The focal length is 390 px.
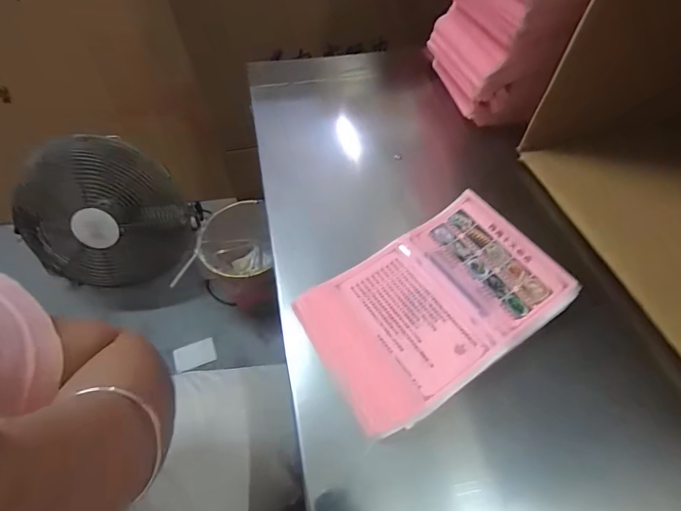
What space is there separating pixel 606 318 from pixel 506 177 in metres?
0.19

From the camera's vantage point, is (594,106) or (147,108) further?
(147,108)

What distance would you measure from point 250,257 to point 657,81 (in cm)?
90.3

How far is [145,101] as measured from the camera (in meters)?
1.13

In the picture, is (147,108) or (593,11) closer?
(593,11)

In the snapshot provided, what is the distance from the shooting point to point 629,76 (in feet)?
1.09

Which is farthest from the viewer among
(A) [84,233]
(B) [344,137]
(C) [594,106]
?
(A) [84,233]

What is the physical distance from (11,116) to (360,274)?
1.17m

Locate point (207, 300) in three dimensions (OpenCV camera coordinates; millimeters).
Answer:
(-368, 124, 1085)

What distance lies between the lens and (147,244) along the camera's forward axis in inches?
43.06

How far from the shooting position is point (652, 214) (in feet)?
1.30

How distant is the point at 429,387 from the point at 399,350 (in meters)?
0.03

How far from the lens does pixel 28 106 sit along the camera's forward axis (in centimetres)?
100.8

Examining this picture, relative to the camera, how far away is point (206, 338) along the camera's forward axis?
1.02m

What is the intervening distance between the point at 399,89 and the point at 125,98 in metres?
0.90

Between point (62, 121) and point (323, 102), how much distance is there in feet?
2.94

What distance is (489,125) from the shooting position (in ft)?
1.51

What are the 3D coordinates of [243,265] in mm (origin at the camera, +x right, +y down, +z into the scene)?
(-264, 27, 1069)

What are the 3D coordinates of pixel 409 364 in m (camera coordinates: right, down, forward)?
(0.052, 0.082, 0.294)

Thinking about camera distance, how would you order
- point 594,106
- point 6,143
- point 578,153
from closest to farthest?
point 594,106
point 578,153
point 6,143

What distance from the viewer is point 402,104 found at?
57.9cm

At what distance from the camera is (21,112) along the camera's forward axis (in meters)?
1.01

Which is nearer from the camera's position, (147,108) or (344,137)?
(344,137)
